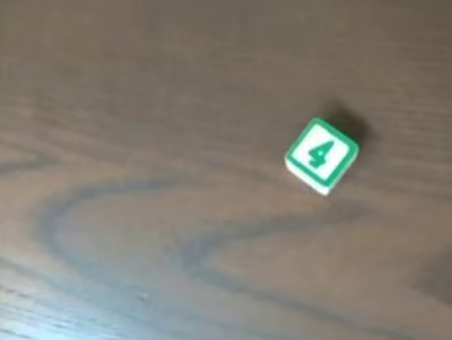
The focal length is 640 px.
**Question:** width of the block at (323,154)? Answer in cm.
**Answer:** 2.9 cm

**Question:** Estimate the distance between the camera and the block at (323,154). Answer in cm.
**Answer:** 34.6 cm

